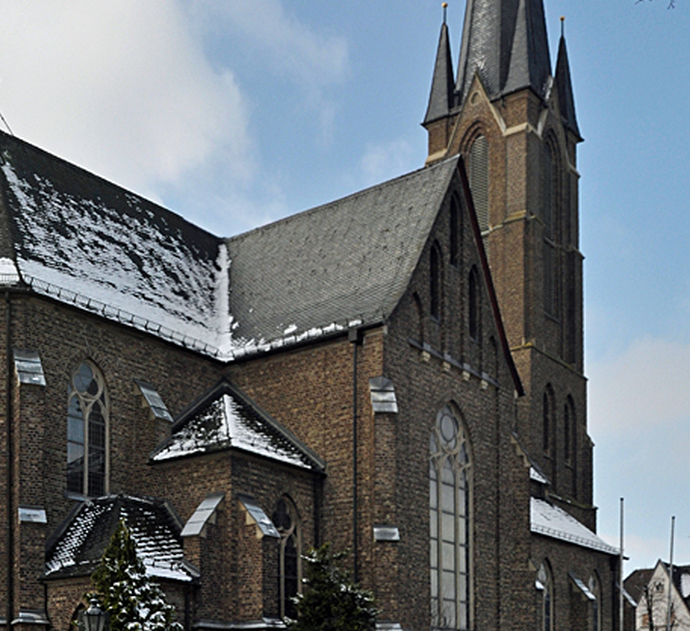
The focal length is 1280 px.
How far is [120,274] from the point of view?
34960 millimetres

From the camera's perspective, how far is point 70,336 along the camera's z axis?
104ft

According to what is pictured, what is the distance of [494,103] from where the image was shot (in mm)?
54582

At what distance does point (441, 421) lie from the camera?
117 ft

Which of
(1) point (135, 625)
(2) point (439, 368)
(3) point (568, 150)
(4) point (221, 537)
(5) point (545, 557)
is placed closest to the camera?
(1) point (135, 625)

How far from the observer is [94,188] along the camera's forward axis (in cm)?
3729

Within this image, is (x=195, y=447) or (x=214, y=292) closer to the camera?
(x=195, y=447)

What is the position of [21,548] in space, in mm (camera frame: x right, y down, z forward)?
(-7246, 5224, 28914)

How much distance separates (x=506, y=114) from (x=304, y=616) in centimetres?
2989

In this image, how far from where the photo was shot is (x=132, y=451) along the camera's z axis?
32886mm

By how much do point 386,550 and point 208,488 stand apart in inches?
184

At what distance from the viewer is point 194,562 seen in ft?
96.4

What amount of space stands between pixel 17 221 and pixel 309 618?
12190mm

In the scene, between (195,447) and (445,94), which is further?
(445,94)

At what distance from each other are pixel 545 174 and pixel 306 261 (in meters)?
19.5

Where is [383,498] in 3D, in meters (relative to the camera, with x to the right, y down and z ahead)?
(0.97, 4.57, 32.15)

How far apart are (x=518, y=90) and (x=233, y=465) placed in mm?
28313

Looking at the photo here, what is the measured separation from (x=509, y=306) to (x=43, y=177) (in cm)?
2317

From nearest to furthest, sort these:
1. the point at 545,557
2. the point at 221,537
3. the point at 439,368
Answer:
the point at 221,537
the point at 439,368
the point at 545,557

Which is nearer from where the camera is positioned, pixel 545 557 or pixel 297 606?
pixel 297 606

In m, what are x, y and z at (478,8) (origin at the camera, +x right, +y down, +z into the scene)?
(6.03, -13.83, 57.43)

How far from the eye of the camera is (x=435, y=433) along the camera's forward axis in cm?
3537

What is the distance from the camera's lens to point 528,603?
38.0 meters
